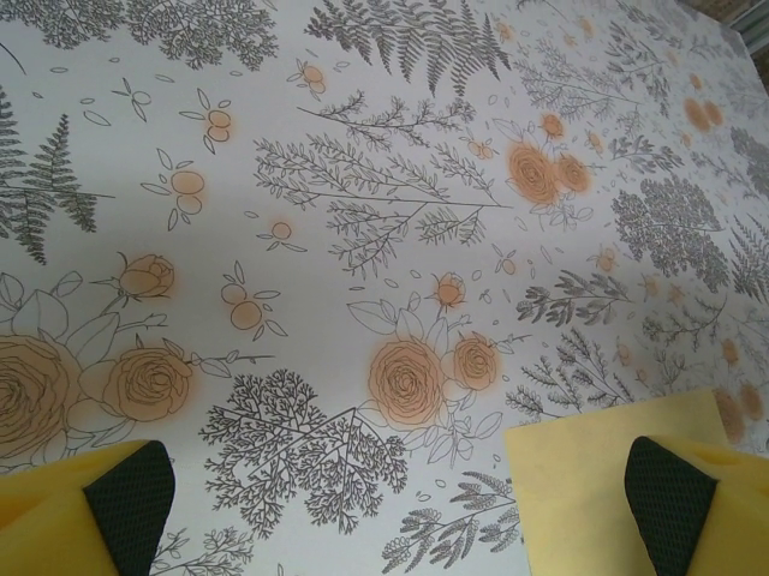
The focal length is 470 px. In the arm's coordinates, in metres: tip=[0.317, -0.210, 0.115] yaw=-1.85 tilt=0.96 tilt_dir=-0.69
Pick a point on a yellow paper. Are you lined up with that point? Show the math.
Yellow paper: at (567, 462)
Spot straight below the gripper: (265, 471)
Error right in the image ≈ 0.159 m
Error up in the image ≈ 0.004 m
Image right, in the arm's axes = (cos(yaw), sin(yaw)) = (cos(-1.85), sin(-1.85)) = (-0.276, -0.961)
Image up, in the arm's axes = (-sin(yaw), cos(yaw)) = (0.961, -0.276)
Move = error right × image right + error up × image up = 0.159 × (-0.276, -0.961) + 0.004 × (0.961, -0.276) = (-0.040, -0.154) m
Goal = tip + move = (0.317, -0.210) + (-0.040, -0.154) = (0.277, -0.364) m
Distance to move = √((-0.040)² + (-0.154)²) = 0.159 m
Lined up (within 0.02 m)? 0.159 ≥ 0.02, so no
